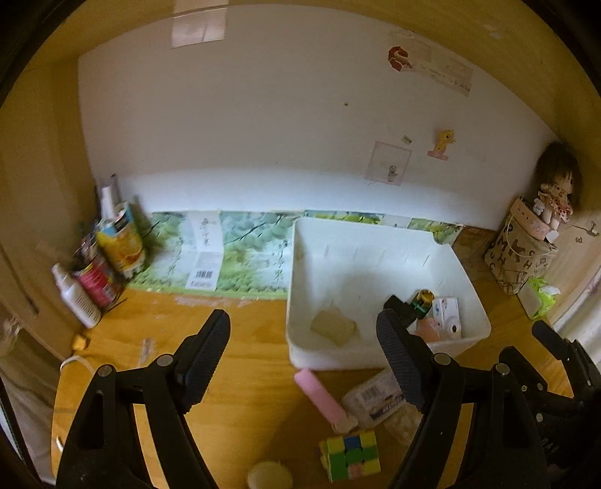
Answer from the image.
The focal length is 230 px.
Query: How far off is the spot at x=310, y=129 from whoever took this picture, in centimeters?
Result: approximately 30.4 cm
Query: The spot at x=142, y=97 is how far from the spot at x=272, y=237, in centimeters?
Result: approximately 34.6 cm
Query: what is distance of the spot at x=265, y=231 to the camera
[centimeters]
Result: approximately 42.1 cm
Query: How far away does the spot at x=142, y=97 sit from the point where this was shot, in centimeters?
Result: approximately 22.8 cm
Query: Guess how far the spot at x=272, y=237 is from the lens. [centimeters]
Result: approximately 43.1 cm
